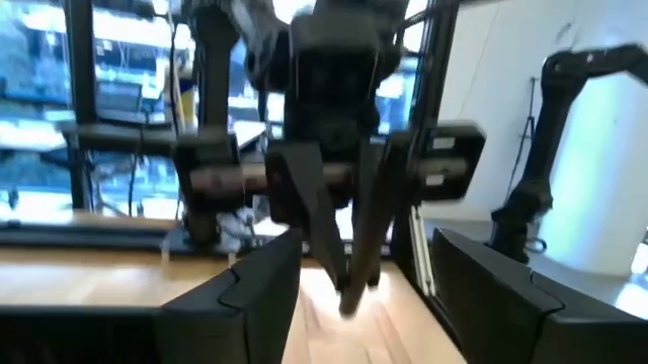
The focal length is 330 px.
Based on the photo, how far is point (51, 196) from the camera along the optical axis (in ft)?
8.381

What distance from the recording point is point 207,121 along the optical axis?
1.677 ft

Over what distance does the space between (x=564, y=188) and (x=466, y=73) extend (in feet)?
4.656

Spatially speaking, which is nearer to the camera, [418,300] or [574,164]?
[418,300]

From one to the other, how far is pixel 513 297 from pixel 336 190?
15.9 centimetres

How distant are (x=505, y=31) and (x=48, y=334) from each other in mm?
3618

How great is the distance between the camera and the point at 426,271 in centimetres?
56.1

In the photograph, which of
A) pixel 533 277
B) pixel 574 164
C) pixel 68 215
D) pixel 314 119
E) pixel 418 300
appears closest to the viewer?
pixel 533 277

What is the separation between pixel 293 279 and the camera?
0.300 feet

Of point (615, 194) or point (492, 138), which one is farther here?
point (492, 138)

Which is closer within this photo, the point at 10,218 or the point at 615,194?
the point at 10,218

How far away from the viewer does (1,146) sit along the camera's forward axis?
1.509m

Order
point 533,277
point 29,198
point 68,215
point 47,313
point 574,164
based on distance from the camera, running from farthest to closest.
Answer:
point 574,164 > point 29,198 > point 68,215 > point 533,277 > point 47,313

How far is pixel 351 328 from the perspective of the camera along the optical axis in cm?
43.6

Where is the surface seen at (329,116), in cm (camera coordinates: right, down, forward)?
(0.2, -4.6, 22.1)

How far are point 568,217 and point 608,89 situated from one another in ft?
3.792

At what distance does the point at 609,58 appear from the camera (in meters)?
0.525

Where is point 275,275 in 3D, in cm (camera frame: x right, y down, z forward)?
(-1.2, 2.1, 7.5)

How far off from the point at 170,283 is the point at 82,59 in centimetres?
71.0

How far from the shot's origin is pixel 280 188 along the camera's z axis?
0.196 m

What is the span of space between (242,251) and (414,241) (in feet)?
1.014

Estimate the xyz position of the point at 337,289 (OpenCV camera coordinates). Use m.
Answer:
(0.005, 0.049, 0.154)

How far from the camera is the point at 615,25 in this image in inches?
102.60
